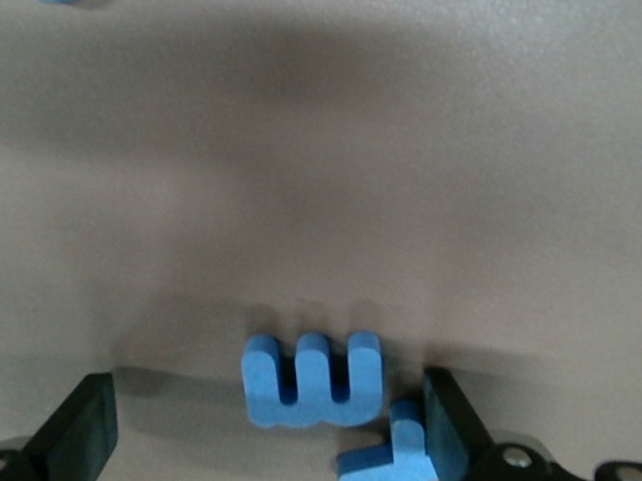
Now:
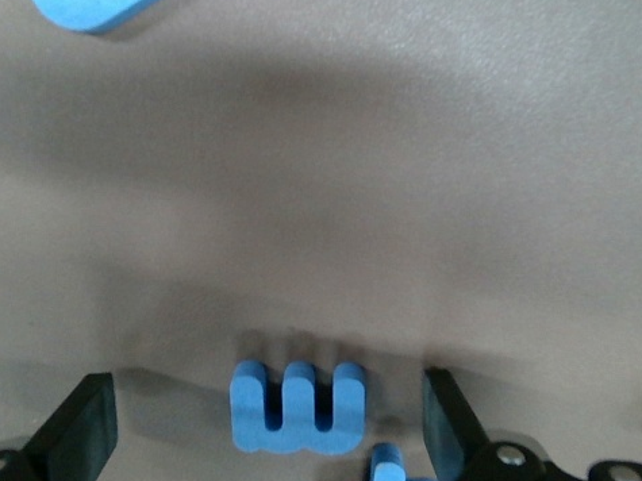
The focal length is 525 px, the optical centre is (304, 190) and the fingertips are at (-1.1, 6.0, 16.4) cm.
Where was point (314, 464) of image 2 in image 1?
[334, 433]
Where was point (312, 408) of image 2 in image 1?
[328, 380]
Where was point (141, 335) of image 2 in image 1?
[145, 317]
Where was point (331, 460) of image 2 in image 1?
[351, 428]
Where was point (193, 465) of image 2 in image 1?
[211, 443]
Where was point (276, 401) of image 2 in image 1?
[290, 375]
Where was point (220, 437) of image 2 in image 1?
[236, 414]
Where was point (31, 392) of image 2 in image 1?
[33, 387]
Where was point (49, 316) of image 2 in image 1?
[49, 304]
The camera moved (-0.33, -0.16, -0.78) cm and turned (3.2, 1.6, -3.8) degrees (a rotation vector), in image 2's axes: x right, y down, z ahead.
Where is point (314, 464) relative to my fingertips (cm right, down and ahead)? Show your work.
Match in image 1: (334, 433)
Lens distortion: small
With the camera's turn undone = (334, 433) rotated by (-3.2, -1.6, 3.8) degrees = (302, 470)
Disparity in x = 302 − 314 = -12 px
Pixels from centre = 302 − 304 = -2 px
Depth = (focal length × move right − pixels from centre × move ahead) / disparity = (525 × (-0.33) − (-2) × (-0.78)) / (-12) = (-173.25 − 1.56) / (-12) = -174.81 / (-12) = 14.6 cm
Right of the camera = (x − centre x) × depth / focal length = (314 − 304) × 14.6 / 525 = 0.3 cm
Down from the camera = (y − centre y) × depth / focal length = (464 − 190) × 14.6 / 525 = 7.6 cm
From the fingertips = (right, down, depth) − fingertips = (0.3, 7.6, 14.6) − (-1.1, 6.0, 16.4) = (1.4, 1.6, -1.8) cm
If I closed now, would that point be between the fingertips? maybe
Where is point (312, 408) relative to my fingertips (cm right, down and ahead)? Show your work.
Match in image 1: (328, 380)
Lens distortion: small
With the camera's turn undone = (328, 380) rotated by (-3.2, -1.6, 3.8) degrees = (300, 414)
Disparity in x = 300 − 312 = -12 px
Pixels from centre = 300 − 304 = -4 px
Depth = (focal length × move right − pixels from centre × move ahead) / disparity = (525 × (-0.33) − (-4) × (-0.78)) / (-12) = (-173.25 − 3.12) / (-12) = -176.37 / (-12) = 14.7 cm
Right of the camera = (x − centre x) × depth / focal length = (312 − 304) × 14.7 / 525 = 0.2 cm
Down from the camera = (y − centre y) × depth / focal length = (408 − 190) × 14.7 / 525 = 6.1 cm
From the fingertips = (right, down, depth) − fingertips = (0.2, 6.1, 14.7) − (-1.1, 6.0, 16.4) = (1.3, 0.1, -1.7) cm
If I closed now, would that point be between the fingertips? yes
